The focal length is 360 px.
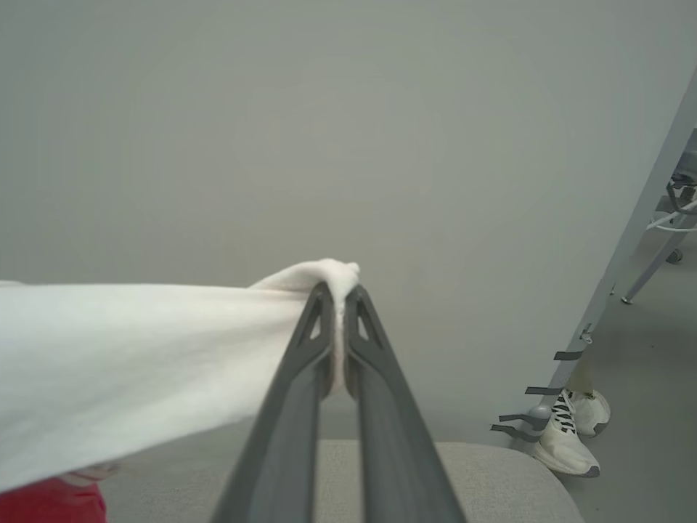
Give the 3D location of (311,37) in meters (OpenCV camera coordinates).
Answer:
(-0.041, -0.251, 0.390)

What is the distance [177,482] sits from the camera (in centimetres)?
40.0

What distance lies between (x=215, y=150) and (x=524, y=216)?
0.423m

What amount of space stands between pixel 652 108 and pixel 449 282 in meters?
0.323

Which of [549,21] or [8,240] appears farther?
[8,240]

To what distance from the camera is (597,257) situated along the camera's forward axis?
0.532 metres

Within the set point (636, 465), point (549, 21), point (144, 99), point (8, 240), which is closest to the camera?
point (549, 21)

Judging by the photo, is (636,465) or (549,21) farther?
(636,465)

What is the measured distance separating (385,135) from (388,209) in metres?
0.099

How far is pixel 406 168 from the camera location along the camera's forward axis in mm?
464

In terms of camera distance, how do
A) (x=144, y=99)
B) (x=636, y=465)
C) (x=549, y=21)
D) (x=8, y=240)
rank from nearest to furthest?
1. (x=549, y=21)
2. (x=144, y=99)
3. (x=8, y=240)
4. (x=636, y=465)

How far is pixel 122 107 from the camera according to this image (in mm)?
424

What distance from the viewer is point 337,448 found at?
0.475m

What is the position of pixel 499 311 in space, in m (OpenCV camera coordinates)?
(0.242, 0.081, 0.588)

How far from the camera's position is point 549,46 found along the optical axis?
394 mm

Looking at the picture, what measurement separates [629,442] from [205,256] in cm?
122.5

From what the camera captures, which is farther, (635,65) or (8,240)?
(8,240)

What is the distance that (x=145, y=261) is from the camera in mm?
542

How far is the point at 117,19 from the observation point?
377 millimetres

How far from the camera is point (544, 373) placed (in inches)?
26.08

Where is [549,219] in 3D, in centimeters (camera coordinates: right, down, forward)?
(27.5, -5.7, 50.1)

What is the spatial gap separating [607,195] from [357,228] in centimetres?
33.2

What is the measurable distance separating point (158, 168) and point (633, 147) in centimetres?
60.8
